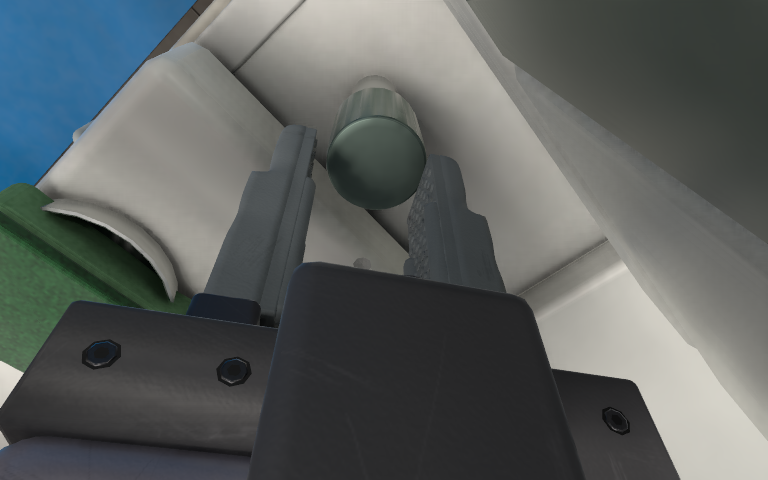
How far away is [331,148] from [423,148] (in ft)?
0.103

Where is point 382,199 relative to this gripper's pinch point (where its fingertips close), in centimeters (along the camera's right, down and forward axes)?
(0.6, 0.7, 1.1)

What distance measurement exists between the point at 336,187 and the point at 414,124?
0.035 metres

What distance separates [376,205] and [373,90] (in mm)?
48

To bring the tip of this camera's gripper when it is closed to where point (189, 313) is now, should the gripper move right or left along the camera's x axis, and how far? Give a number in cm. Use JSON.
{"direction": "left", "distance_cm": 2.8}

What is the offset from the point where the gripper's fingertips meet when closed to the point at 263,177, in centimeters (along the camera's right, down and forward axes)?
(-2.4, 0.6, -3.8)

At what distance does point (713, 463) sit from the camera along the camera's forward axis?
0.360 m

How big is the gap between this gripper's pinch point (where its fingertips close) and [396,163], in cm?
1.3

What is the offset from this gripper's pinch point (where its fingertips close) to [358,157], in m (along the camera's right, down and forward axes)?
(-0.003, -0.007, 0.003)

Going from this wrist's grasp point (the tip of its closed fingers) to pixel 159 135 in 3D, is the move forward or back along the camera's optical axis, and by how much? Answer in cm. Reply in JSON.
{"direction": "forward", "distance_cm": 3.4}

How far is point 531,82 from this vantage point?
89mm

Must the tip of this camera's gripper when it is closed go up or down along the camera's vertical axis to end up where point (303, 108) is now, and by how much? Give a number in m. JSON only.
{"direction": "up", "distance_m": 0.047}

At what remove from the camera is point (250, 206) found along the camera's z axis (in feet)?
0.358

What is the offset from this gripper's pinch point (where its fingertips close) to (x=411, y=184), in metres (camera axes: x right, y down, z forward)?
(0.016, 0.002, 0.009)

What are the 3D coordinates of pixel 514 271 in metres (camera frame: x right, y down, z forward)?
(0.084, 0.020, 0.298)

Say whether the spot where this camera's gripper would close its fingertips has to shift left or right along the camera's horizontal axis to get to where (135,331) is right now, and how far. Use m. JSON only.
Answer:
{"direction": "left", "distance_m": 0.030}

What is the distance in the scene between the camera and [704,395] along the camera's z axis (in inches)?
12.57

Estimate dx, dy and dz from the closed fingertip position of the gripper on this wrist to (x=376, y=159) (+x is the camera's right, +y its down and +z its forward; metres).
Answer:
(0.004, -0.006, 0.003)

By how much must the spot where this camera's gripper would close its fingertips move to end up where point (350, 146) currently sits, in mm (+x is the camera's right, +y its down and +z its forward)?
(-5, -10, 1)

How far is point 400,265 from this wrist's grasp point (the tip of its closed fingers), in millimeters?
103
